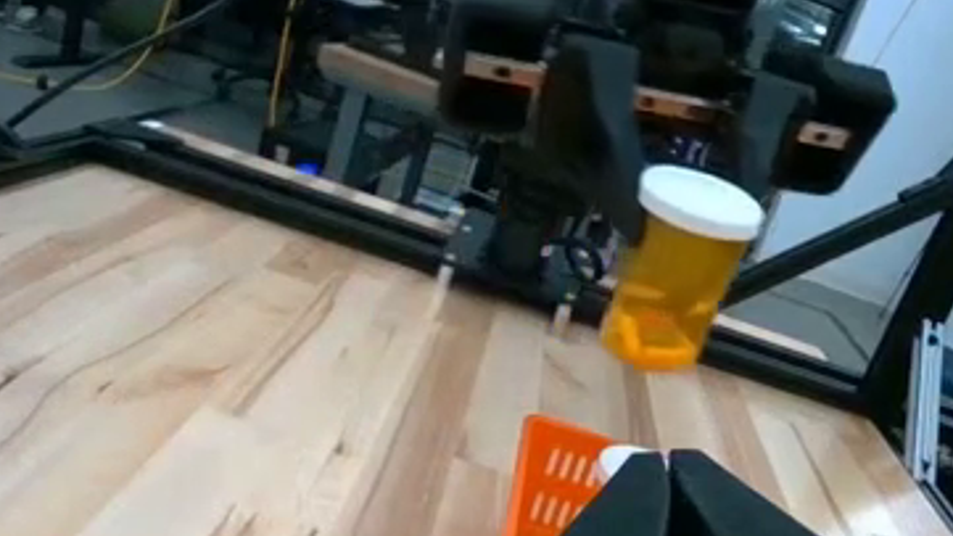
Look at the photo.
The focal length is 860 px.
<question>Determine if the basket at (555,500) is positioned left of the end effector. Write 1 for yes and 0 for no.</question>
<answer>1</answer>
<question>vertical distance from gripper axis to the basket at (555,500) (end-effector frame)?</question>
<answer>165 mm down.</answer>
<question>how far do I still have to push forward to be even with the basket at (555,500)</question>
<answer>281 mm.</answer>
